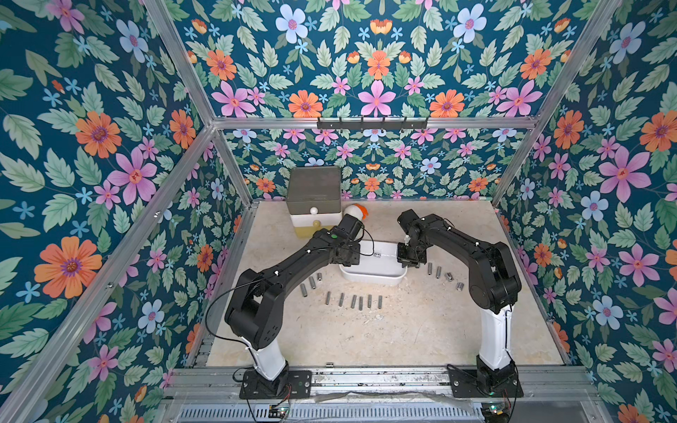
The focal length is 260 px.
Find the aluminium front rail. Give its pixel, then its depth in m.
(389, 394), 0.735 m
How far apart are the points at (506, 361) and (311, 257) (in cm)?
54.5
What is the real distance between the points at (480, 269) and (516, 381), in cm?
47.0
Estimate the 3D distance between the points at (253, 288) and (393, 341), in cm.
52.5
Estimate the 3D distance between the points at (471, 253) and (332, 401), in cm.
56.3
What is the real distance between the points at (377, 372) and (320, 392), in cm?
17.6
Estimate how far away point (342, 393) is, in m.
0.739
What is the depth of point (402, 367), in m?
0.803
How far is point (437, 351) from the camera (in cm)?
81.3
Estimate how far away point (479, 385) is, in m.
0.729
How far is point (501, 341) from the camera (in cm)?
60.8
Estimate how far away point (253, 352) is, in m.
0.537
